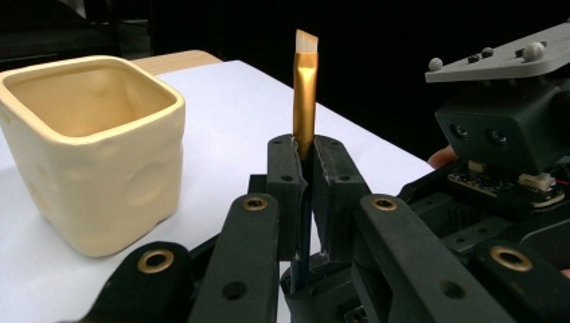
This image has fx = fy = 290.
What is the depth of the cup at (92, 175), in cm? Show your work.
Actual size ≈ 13.5 cm
Edges: (92, 57), (92, 256)
Size in the image = 256 − 57 = 199 px
Distance = focal length × actual size ÷ size in the image = 290 × 13.5 ÷ 199 = 19.7 cm
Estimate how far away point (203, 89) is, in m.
0.42
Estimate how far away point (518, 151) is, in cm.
10.8
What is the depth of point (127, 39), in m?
1.86
